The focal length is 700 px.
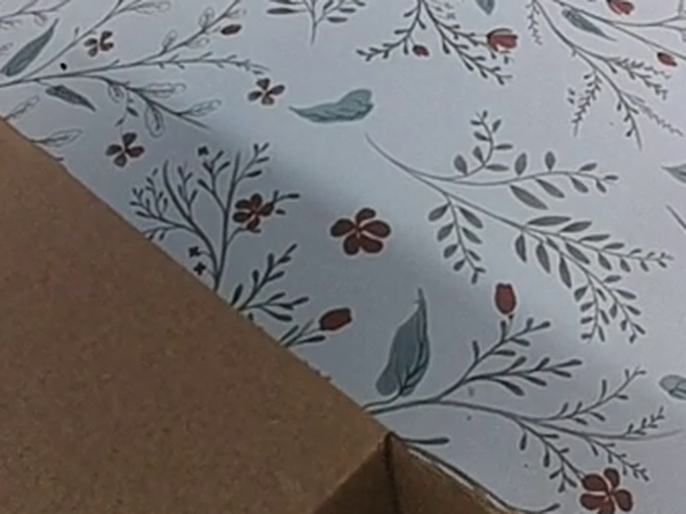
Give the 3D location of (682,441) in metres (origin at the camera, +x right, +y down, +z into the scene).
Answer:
(0.093, 0.050, 0.171)

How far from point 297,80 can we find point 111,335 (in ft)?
0.54

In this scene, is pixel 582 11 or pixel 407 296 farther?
pixel 582 11

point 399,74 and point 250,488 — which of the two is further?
point 399,74

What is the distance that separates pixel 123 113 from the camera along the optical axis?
249 millimetres

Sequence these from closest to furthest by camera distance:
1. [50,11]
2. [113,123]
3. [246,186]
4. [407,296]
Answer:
[407,296] → [246,186] → [113,123] → [50,11]

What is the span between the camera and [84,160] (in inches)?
9.48

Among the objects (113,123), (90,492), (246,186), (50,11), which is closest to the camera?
(90,492)

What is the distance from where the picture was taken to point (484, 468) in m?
0.18

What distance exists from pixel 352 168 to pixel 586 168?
0.08 metres

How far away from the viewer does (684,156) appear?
0.21 meters

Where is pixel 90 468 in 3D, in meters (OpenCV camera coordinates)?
(-0.034, 0.029, 0.087)

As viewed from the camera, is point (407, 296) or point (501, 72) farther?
point (501, 72)

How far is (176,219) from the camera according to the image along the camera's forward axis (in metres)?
0.22

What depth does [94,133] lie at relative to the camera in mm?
246

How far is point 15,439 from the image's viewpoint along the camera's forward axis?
88 mm

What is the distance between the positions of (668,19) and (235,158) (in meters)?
0.17

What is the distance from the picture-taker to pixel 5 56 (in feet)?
0.91

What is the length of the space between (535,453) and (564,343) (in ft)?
0.11

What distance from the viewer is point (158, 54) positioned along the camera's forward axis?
0.26 m

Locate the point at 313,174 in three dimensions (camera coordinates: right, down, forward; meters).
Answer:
(-0.010, -0.027, 0.225)

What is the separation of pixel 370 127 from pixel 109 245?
0.14 meters

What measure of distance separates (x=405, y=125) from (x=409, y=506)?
153mm
